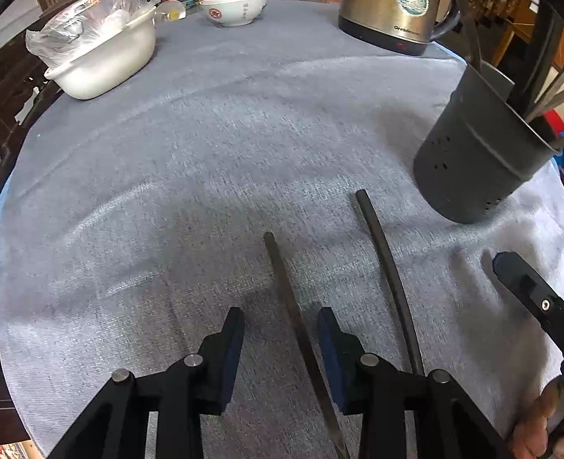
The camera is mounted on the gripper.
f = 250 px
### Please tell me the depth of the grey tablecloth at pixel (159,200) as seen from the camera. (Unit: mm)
I'd estimate 152 mm.

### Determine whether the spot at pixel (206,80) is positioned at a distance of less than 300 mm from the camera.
yes

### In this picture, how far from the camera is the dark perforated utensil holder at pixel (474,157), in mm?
Depth: 103 mm.

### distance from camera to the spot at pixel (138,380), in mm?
63 mm or so.

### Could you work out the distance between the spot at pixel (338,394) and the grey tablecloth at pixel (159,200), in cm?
Roughly 15.3 cm.

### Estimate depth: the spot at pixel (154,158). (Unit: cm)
16.9 cm or so.

